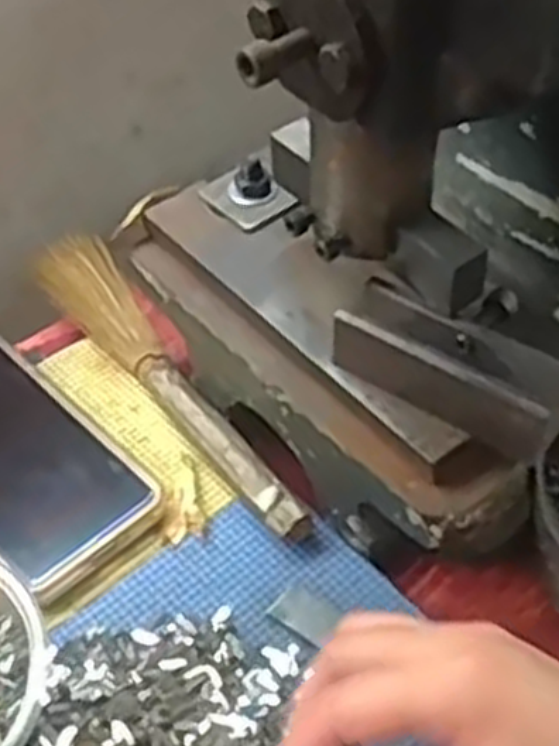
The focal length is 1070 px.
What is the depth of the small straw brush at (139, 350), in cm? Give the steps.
Edges: (59, 239), (291, 541)
Real span across the view ~ 18.3 cm
Apparent span = sqrt((291 - 59)**2 + (541 - 239)**2) = 381 px
Depth = focal length * real span / apparent span = 1070 * 18.3 / 381 = 51.4 cm
